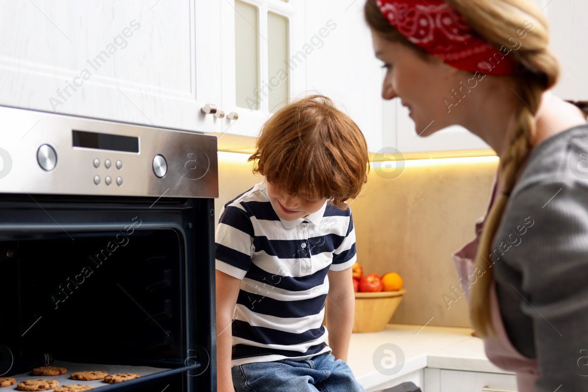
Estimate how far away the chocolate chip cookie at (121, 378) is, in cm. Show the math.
Opposite edges: (103, 381), (140, 375)
True size ≈ 5.4 cm
Size in the image = √((140 − 103)² + (381 − 375)²) = 37 px
Focal length ≈ 670 px
Depth = focal length × true size / size in the image = 670 × 5.4 / 37 = 97.8 cm
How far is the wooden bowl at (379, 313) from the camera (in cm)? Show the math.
Opposite edges: (354, 293), (404, 293)
True size ≈ 16.6 cm
Size in the image = 404 − 354 = 50 px
Depth = focal length × true size / size in the image = 670 × 16.6 / 50 = 222.4 cm
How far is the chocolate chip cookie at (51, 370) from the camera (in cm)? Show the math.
Opposite edges: (32, 370), (67, 370)
True size ≈ 5.4 cm
Size in the image = 67 − 32 = 35 px
Depth = focal length × true size / size in the image = 670 × 5.4 / 35 = 103.4 cm
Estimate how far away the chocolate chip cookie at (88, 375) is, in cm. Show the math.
Opposite edges: (70, 376), (108, 375)
True size ≈ 5.7 cm
Size in the image = √((108 − 70)² + (376 − 375)²) = 38 px
Depth = focal length × true size / size in the image = 670 × 5.7 / 38 = 100.5 cm
